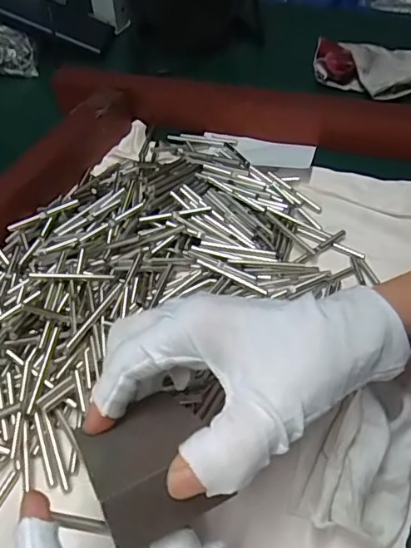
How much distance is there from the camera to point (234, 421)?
190 millimetres

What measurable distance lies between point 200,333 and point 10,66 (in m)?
0.450

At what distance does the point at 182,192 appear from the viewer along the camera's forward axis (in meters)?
0.380

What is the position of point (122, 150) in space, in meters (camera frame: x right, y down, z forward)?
(-0.073, -0.109, 0.447)

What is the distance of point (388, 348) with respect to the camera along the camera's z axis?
0.222 m

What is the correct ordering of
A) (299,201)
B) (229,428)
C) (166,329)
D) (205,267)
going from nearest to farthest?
(229,428) → (166,329) → (205,267) → (299,201)

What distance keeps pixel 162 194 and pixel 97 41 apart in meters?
0.288

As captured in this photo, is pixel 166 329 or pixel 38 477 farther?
pixel 38 477

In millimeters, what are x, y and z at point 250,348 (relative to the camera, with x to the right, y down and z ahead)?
(18, 30, 207)

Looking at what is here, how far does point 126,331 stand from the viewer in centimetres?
24.3

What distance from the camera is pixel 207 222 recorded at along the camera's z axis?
0.365 meters

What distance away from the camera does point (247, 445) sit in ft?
0.603

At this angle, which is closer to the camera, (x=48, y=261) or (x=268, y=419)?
(x=268, y=419)

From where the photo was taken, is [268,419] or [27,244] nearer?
[268,419]

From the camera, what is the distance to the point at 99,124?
432mm

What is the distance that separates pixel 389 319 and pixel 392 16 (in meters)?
1.255

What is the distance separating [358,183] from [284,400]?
0.256 m

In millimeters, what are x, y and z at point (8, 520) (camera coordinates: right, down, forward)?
(-100, 125, 267)

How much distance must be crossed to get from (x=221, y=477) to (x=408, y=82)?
41.7 centimetres

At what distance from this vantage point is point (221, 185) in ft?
1.291

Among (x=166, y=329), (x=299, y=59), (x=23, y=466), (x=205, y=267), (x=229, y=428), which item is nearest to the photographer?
(x=229, y=428)

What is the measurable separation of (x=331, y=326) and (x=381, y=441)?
0.231ft

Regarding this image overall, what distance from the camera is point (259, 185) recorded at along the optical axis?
393 millimetres
